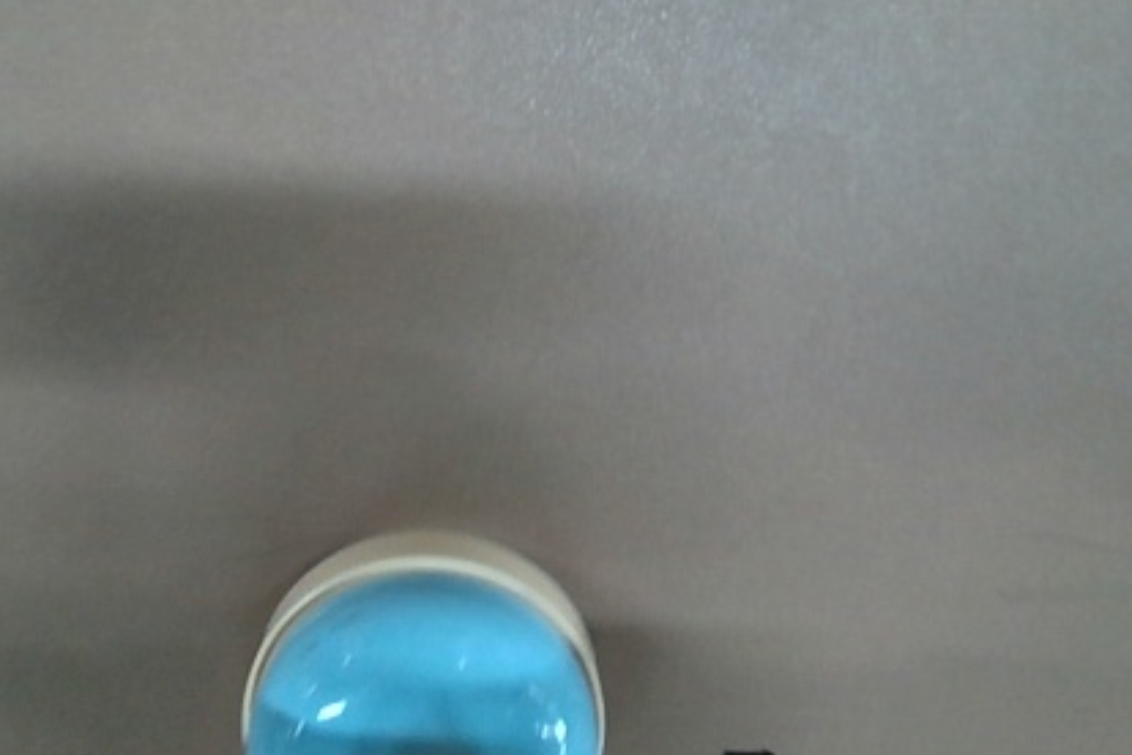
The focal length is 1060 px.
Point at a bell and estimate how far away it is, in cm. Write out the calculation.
Pixel: (422, 723)
Edges: (241, 729), (602, 729)
Span in the image = 602 - 241 = 361 px
Actual span ≈ 5.9 cm
Distance = focal length * actual span / span in the image = 1060 * 5.9 / 361 = 17.3 cm
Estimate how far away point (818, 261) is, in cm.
17.8
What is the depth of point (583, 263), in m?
0.178
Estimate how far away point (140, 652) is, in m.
0.194
